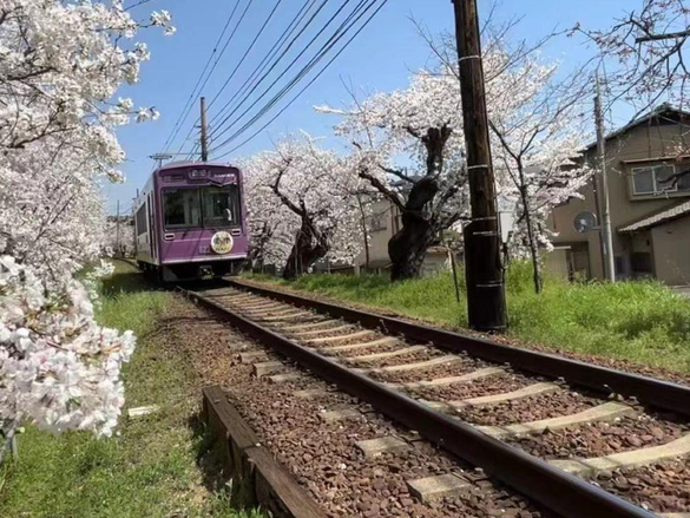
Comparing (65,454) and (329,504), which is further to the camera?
(65,454)

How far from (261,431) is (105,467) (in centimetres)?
121

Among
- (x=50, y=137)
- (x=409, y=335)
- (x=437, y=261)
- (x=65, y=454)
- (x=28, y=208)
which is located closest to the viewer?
(x=65, y=454)

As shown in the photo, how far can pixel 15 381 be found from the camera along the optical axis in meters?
1.93

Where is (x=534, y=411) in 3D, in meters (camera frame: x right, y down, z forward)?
(1.26, 1.01, 4.23)

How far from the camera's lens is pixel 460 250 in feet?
75.8

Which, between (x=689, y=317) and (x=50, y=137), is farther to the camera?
(x=689, y=317)

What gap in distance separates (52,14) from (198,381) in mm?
3571

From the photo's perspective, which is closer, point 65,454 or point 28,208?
point 65,454

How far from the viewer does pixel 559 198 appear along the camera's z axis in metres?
20.5

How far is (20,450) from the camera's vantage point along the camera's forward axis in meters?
5.12

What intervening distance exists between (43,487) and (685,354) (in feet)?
18.4

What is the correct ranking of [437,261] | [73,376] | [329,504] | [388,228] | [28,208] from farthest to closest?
1. [388,228]
2. [437,261]
3. [28,208]
4. [329,504]
5. [73,376]

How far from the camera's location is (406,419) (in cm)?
413

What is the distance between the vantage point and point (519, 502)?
2.96m

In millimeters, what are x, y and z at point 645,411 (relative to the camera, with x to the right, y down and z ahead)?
(1925, 974, 4135)

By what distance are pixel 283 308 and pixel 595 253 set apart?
21760mm

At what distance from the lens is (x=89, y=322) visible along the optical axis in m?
2.11

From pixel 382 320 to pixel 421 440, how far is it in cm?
403

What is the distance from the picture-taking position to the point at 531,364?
5284mm

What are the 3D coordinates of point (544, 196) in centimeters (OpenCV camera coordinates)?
(624, -197, 1989)

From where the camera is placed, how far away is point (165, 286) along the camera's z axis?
1990 cm

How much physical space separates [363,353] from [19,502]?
3.49 m
